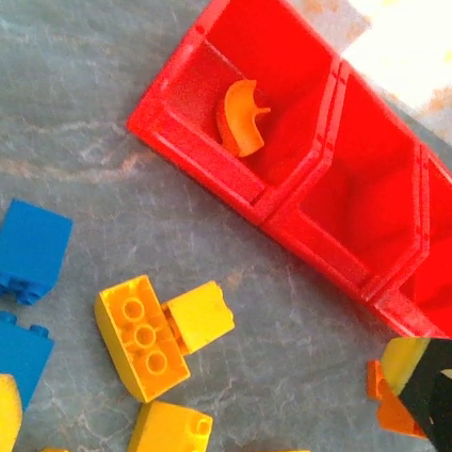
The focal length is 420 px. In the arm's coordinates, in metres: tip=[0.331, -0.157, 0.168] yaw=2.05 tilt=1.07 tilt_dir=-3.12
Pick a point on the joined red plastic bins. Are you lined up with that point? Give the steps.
Joined red plastic bins: at (328, 239)
Spot straight below the gripper: (28, 421)
Error right in the image ≈ 0.187 m
Error up in the image ≈ 0.134 m
Image right, in the arm's axes = (cos(yaw), sin(yaw)) = (cos(2.05), sin(2.05)) = (-0.461, 0.887)
Image up, in the arm's axes = (-sin(yaw), cos(yaw)) = (-0.887, -0.461)
Move = error right · image right + error up · image up = 0.187 · (-0.461, 0.887) + 0.134 · (-0.887, -0.461) = (-0.205, 0.104) m
New position = tip + move = (0.331, -0.157) + (-0.205, 0.104) = (0.126, -0.053) m
Distance to move = √((-0.205)² + 0.104²) = 0.230 m
Lined up (within 0.02 m)? 0.230 ≥ 0.02, so no
